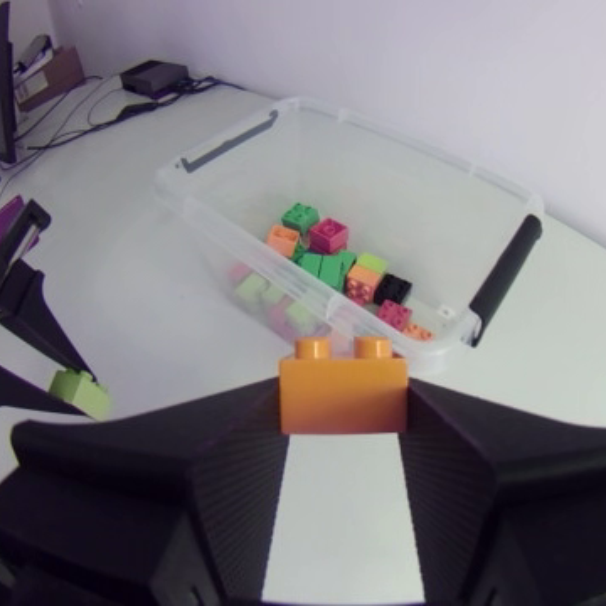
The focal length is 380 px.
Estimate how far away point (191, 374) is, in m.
0.364
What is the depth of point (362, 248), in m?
0.438
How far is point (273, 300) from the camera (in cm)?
32.0
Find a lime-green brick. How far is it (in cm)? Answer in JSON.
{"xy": [74, 388], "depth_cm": 17.8}
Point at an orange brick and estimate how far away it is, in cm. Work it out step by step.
Position in the image: (340, 394)
Edge pixels: (280, 385), (408, 385)
Span in the image = 408 - 280 = 128 px
True span ~ 3.2 cm
Depth = focal length * true span / span in the image = 380 * 3.2 / 128 = 9.5 cm
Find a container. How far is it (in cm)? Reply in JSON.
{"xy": [441, 217], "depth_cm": 34.3}
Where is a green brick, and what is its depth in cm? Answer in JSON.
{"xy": [300, 217], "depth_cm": 43.0}
